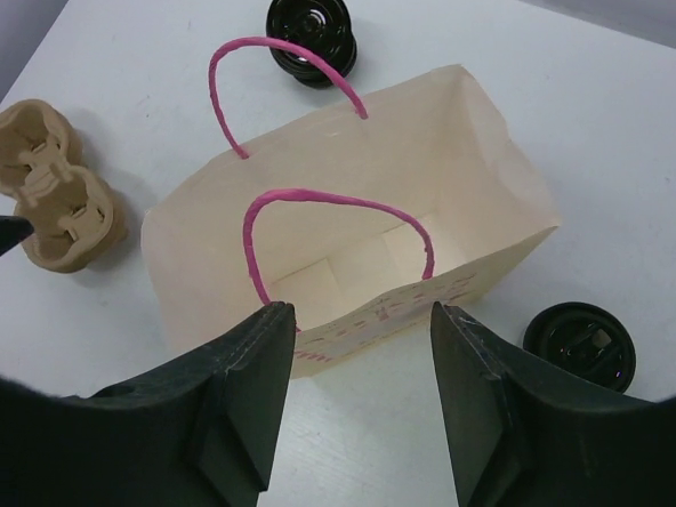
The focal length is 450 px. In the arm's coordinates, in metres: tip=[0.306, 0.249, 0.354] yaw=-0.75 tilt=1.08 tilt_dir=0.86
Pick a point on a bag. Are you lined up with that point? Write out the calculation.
Bag: pixel (432, 159)
Where the gripper would land, going straight down: (371, 302)
Offset right in the picture ≈ 0.044 m
Offset up in the picture ≈ 0.124 m
Picture right, in the arm's axes = (cos(yaw), sin(yaw)) = (cos(-0.75), sin(-0.75)) = (0.732, -0.682)
Picture up, in the arm's axes = (-sin(yaw), cos(yaw)) = (0.682, 0.732)
Move = offset right × picture right + offset up × picture up = 0.044 × (0.732, -0.682) + 0.124 × (0.682, 0.732) = (0.117, 0.061) m
Goal = tip + move = (0.306, 0.249) + (0.117, 0.061) = (0.423, 0.310) m
Length of the move = √(0.117² + 0.061²) = 0.132 m
Lined up (within 0.02 m)? 0.132 ≥ 0.02, so no
